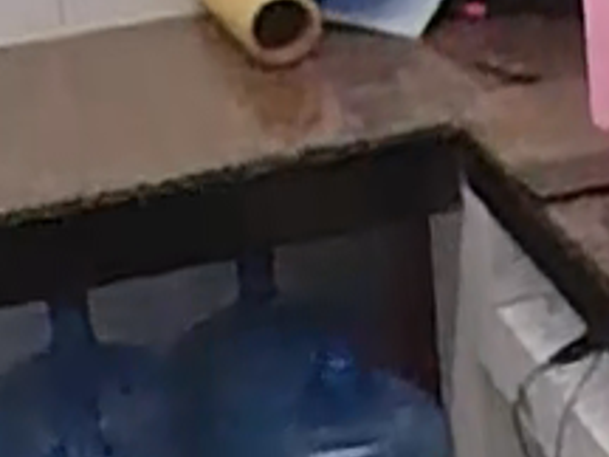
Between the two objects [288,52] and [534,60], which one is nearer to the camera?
[534,60]

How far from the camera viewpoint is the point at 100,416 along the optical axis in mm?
2319

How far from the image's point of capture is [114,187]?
1.997m

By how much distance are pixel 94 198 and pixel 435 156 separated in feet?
1.288

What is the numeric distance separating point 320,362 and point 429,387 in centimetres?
15.6

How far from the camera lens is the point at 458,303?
217.0 centimetres

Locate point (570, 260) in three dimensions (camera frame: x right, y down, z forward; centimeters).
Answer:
(27.5, 3.3, 175.6)

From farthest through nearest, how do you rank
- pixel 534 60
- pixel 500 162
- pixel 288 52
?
pixel 288 52 → pixel 534 60 → pixel 500 162

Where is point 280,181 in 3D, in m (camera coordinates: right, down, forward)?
(-0.028, -0.054, 2.006)

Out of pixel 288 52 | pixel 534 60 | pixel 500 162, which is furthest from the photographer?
pixel 288 52

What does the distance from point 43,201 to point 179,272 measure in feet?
0.692

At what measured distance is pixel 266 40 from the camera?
8.418 feet

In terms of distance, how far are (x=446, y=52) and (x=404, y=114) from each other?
99 mm

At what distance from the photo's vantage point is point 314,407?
7.504 feet

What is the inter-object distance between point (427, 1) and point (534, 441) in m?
0.914

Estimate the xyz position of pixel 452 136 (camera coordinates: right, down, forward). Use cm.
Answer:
(16.7, -10.3, 192.9)

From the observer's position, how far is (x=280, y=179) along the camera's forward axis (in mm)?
2001

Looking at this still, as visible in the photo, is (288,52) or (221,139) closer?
(221,139)

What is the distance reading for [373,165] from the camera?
2036 millimetres

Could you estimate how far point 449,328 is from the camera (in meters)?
2.203

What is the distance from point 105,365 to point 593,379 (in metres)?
0.737

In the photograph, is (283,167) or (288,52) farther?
(288,52)

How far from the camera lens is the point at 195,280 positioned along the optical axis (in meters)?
2.102
